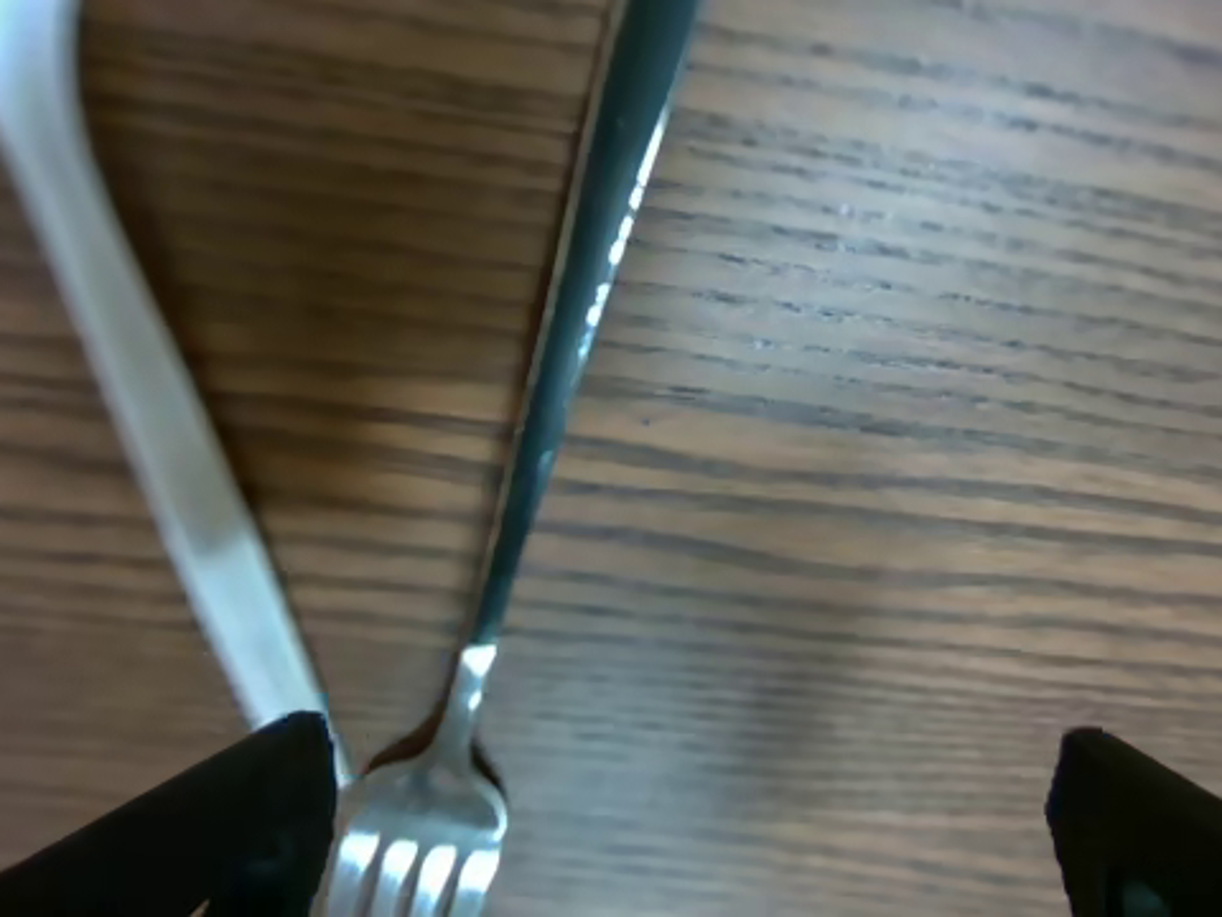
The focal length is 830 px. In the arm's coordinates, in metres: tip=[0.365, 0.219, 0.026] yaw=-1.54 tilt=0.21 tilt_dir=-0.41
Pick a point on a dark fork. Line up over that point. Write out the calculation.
Dark fork: at (574, 304)
Spot straight below the gripper: (671, 617)
Error right in the image ~ -0.014 m
Error up in the image ~ 0.047 m
Image right, in the arm's axes = (cos(yaw), sin(yaw)) = (cos(-1.54), sin(-1.54)) = (0.031, -1.000)
Image up, in the arm's axes = (-sin(yaw), cos(yaw)) = (1.000, 0.031)
Move = error right * image right + error up * image up = -0.014 * (0.031, -1.000) + 0.047 * (1.000, 0.031) = (0.047, 0.015) m
Target = tip + move = (0.365, 0.219) + (0.047, 0.015) = (0.412, 0.234) m
Length of the move = sqrt(0.047**2 + 0.015**2) = 0.049 m
Already lined up (within 0.02 m)? 0.049 >= 0.02, so no
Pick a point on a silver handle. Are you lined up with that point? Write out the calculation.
Silver handle: at (148, 436)
Spot straight below the gripper: (671, 617)
Error right in the image ~ -0.072 m
Error up in the image ~ 0.030 m
Image right, in the arm's axes = (cos(yaw), sin(yaw)) = (cos(-1.54), sin(-1.54)) = (0.031, -1.000)
Image up, in the arm's axes = (-sin(yaw), cos(yaw)) = (1.000, 0.031)
Move = error right * image right + error up * image up = -0.072 * (0.031, -1.000) + 0.030 * (1.000, 0.031) = (0.028, 0.073) m
Target = tip + move = (0.365, 0.219) + (0.028, 0.073) = (0.393, 0.292) m
Length of the move = sqrt(0.028**2 + 0.073**2) = 0.078 m
Lined up (within 0.02 m)? 0.078 >= 0.02, so no
